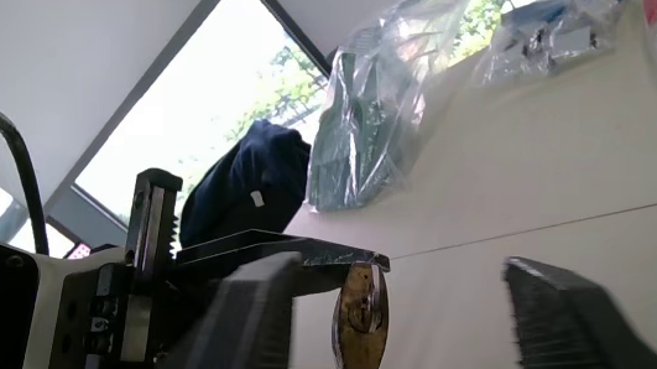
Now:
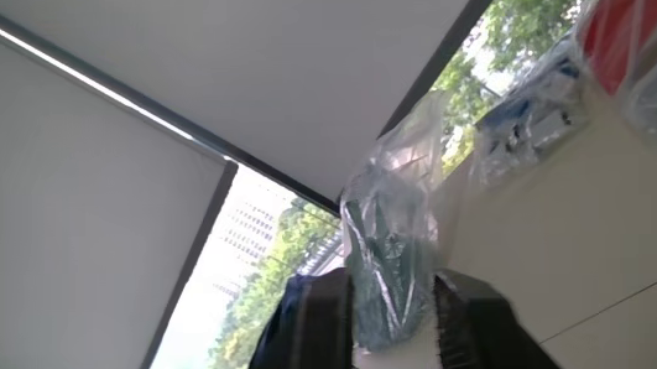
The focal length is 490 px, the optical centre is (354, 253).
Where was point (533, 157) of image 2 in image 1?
[545, 69]
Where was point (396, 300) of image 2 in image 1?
[361, 166]
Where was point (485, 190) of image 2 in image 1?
[485, 87]
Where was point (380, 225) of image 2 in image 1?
[369, 88]
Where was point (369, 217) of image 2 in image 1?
[360, 77]
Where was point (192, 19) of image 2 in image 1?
out of view
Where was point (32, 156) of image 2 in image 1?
out of view
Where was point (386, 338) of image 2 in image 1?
[339, 202]
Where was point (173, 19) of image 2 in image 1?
out of view
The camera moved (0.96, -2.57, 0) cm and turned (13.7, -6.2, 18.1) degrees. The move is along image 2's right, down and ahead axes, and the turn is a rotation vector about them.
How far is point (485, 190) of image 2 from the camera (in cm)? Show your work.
Same point in image 1: (485, 87)
Lens distortion: small
With the camera's turn undone = (485, 87) rotated by (-13.7, 6.2, -18.1) degrees = (494, 166)
Shift in y = 166 - 190 = -24 px
Pixels from centre = 166 - 253 = -87 px
Depth = (focal length × move down - pixels from centre × move ahead) / shift = (490 × (-2.57) - (-87) × 0) / (-24) = (-1259.3 - 0) / (-24) = -1259.3 / (-24) = 52.5 cm
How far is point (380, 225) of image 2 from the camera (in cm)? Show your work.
Same point in image 1: (369, 88)
Lens distortion: small
With the camera's turn undone = (369, 88) rotated by (-13.7, 6.2, -18.1) degrees = (388, 204)
Shift in y = 204 - 225 = -21 px
Pixels from centre = 204 - 253 = -49 px
Depth = (focal length × move down - pixels from centre × move ahead) / shift = (490 × (-2.57) - (-49) × 0) / (-21) = (-1259.3 - 0) / (-21) = -1259.3 / (-21) = 60.0 cm
